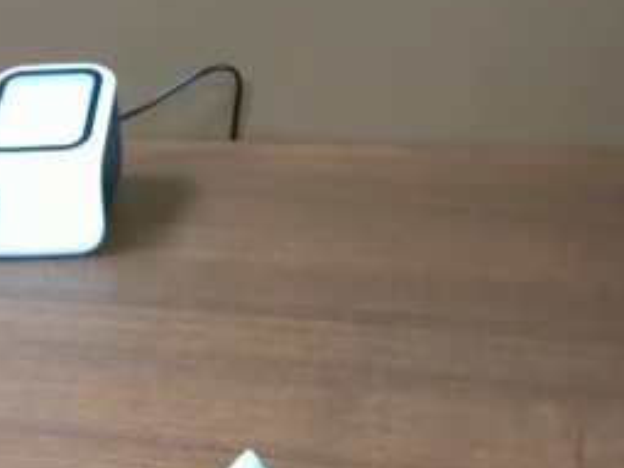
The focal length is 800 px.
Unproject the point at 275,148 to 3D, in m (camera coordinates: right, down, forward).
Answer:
(-0.029, -0.068, 0.620)

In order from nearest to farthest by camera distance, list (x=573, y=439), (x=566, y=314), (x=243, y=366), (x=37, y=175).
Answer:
1. (x=573, y=439)
2. (x=243, y=366)
3. (x=566, y=314)
4. (x=37, y=175)

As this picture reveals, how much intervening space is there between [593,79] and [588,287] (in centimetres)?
20.6

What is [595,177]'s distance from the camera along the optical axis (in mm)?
565

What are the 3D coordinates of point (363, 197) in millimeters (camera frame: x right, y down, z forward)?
(35, -26, 548)

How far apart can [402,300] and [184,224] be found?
0.527 ft

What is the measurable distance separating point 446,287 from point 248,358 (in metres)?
0.12

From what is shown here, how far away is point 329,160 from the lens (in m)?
0.60

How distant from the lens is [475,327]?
0.42m

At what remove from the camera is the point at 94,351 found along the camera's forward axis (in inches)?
16.10

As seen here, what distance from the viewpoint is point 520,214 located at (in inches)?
20.56

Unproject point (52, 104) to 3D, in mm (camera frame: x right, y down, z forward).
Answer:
(-169, -85, 504)

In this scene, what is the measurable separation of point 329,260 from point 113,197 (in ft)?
0.57

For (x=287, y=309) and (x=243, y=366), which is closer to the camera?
(x=243, y=366)

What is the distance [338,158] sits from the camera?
60.4 centimetres

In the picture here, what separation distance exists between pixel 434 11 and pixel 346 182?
0.463 ft

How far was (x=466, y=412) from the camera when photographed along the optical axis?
36.7 cm

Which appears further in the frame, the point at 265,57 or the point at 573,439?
the point at 265,57

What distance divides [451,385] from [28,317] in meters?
0.23

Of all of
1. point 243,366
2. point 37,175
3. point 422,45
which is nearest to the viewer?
point 243,366

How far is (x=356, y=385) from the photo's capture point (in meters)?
0.38

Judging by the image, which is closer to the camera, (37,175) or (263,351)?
(263,351)

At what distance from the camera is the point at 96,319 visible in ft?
1.42
